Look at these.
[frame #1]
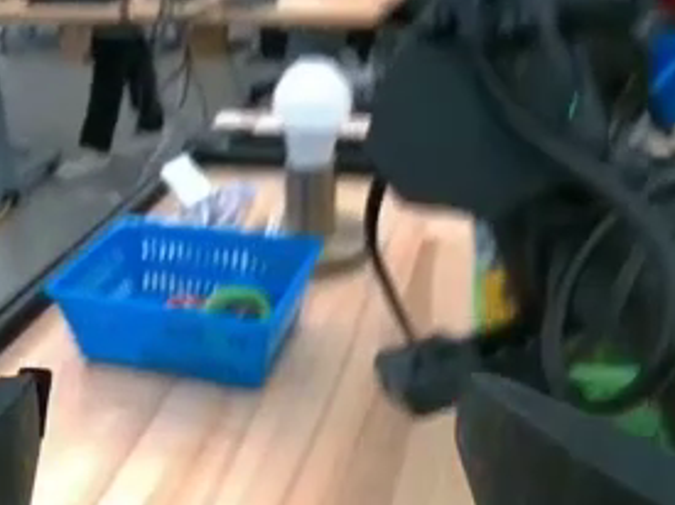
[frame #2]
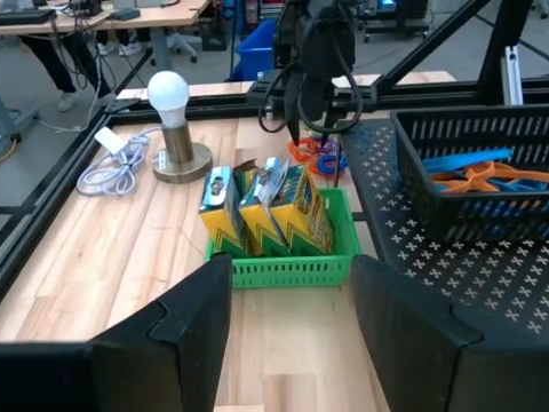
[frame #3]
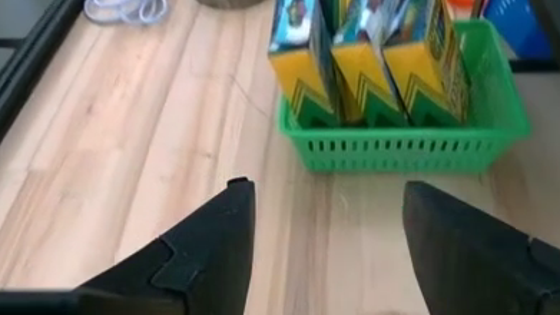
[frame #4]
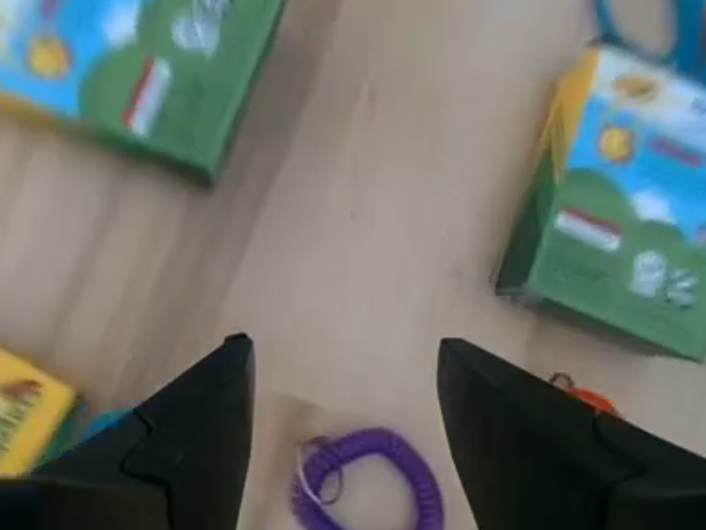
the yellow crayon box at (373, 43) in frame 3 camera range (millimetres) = 268
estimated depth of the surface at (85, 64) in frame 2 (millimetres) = 2608
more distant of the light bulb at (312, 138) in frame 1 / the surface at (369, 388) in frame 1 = light bulb at (312, 138) in frame 1
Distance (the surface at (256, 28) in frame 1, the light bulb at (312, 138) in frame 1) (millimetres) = 3170
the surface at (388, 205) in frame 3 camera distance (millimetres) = 314
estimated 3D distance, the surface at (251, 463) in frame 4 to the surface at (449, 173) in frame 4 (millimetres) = 132
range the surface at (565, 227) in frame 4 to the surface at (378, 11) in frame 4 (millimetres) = 112
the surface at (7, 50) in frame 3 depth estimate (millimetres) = 1870
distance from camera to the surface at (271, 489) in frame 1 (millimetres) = 410
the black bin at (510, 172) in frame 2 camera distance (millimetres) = 285
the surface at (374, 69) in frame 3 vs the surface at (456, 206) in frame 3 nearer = surface at (456, 206) in frame 3
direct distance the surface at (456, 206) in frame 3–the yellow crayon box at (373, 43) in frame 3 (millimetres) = 196
